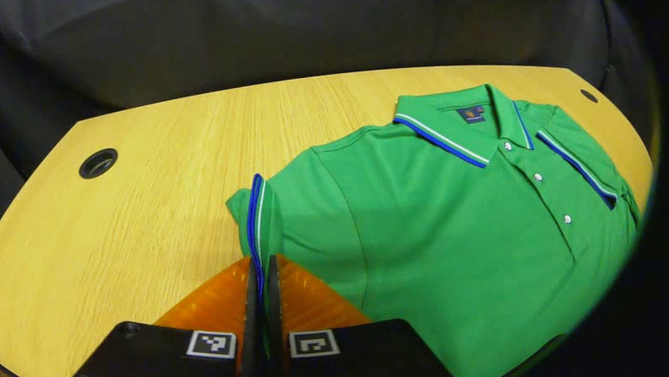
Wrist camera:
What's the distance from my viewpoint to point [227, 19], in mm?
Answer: The camera is 242 millimeters from point [227, 19].
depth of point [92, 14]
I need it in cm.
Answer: 16.3 centimeters or so.
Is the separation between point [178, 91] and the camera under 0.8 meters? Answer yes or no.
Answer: yes
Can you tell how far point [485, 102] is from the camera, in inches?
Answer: Its depth is about 10.4 inches.
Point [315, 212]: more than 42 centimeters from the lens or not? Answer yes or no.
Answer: no
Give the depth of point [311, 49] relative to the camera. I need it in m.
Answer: Maybe 0.302 meters.
